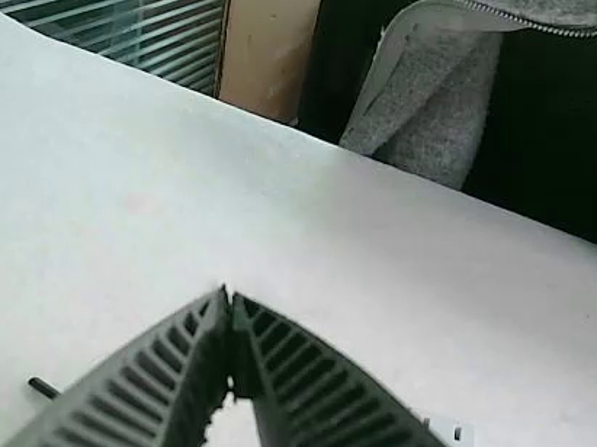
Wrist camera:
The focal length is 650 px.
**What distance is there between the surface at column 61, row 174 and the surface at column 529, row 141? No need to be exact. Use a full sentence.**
From the surface at column 61, row 174 to the surface at column 529, row 141 it is 333 millimeters.

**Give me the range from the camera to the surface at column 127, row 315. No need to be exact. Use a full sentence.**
The surface at column 127, row 315 is at a depth of 307 millimeters.

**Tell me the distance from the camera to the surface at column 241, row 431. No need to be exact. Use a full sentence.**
The surface at column 241, row 431 has a depth from the camera of 264 millimeters.

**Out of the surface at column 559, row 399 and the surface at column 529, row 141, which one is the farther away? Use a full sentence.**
In this photo, of the surface at column 559, row 399 and the surface at column 529, row 141, the more distant one is the surface at column 529, row 141.

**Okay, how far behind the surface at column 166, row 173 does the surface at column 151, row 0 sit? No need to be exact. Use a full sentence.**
The offset in depth of the surface at column 151, row 0 relative to the surface at column 166, row 173 is 528 millimeters.

